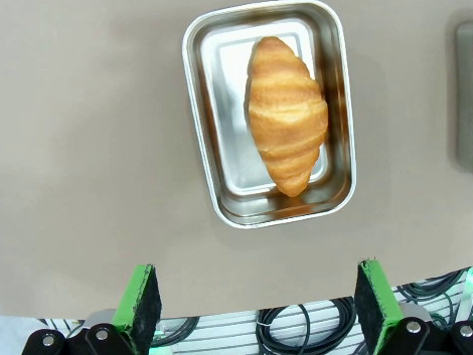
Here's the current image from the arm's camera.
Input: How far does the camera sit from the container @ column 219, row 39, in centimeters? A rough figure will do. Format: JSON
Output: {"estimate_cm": 31}
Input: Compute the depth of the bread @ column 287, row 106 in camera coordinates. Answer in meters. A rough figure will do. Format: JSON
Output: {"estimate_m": 0.29}
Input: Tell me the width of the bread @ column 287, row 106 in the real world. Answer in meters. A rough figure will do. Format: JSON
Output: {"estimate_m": 0.07}
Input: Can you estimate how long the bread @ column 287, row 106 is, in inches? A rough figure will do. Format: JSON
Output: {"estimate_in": 5}
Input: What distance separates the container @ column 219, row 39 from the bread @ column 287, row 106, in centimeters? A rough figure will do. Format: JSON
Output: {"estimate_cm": 9}
